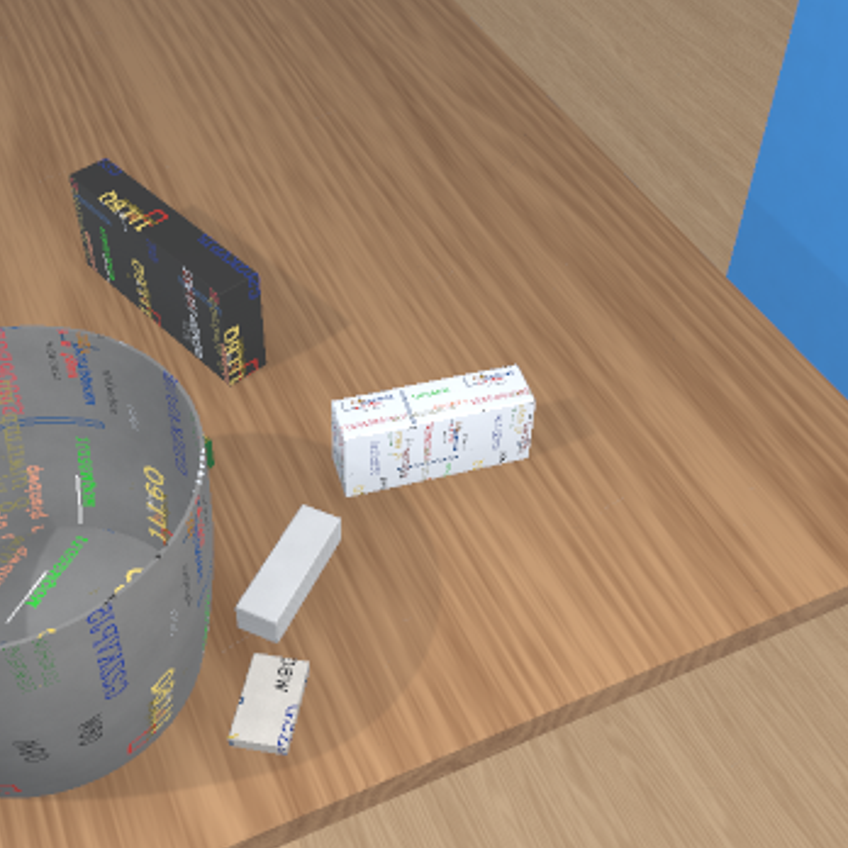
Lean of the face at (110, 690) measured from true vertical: 4°
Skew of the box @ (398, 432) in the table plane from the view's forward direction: 71°
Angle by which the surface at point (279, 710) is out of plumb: 89°
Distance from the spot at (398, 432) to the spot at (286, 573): 12.0 cm
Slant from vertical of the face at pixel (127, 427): 4°
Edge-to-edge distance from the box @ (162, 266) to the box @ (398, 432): 10.8 cm
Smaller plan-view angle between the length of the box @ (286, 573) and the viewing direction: 22°
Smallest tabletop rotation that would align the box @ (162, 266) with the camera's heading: 46°
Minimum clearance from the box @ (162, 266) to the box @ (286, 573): 14.6 cm
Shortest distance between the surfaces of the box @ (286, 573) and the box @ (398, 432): 3.4 cm
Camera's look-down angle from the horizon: 47°
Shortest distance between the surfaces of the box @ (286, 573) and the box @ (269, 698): 1.4 cm
